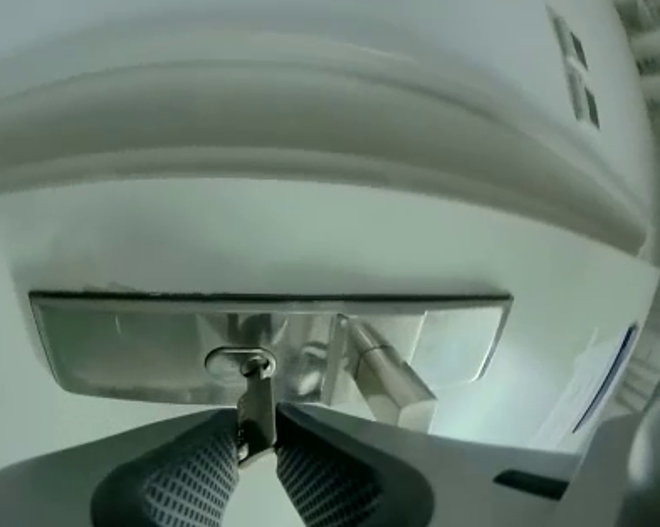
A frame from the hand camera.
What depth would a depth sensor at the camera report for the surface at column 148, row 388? 0.110 metres
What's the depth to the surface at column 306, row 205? 0.127 metres
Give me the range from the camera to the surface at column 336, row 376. 0.148 metres
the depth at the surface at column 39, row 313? 0.078 metres
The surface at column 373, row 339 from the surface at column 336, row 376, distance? 0.032 metres
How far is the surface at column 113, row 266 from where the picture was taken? 0.096 metres
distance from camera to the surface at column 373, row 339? 0.149 metres
